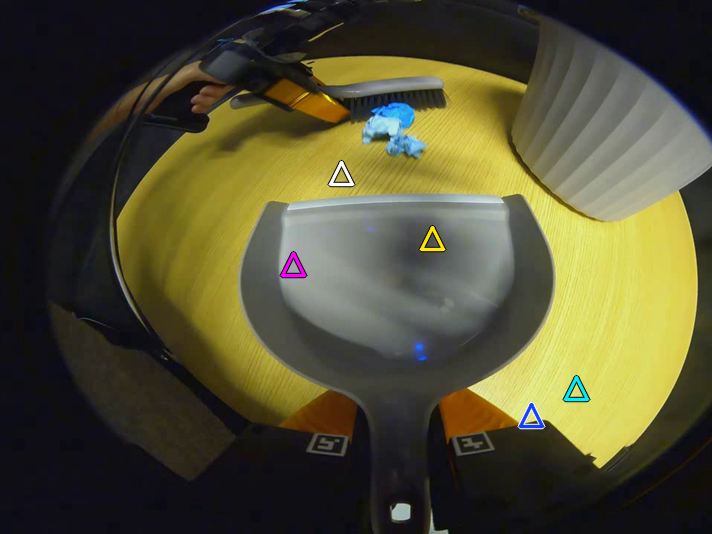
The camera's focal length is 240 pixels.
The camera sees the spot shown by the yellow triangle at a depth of 17 centimetres.
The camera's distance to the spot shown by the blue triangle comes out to 12 centimetres.
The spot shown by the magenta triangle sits 18 centimetres from the camera.
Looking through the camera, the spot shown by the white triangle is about 21 centimetres away.
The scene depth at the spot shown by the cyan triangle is 11 centimetres.
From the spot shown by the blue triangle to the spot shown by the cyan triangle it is 5 centimetres.
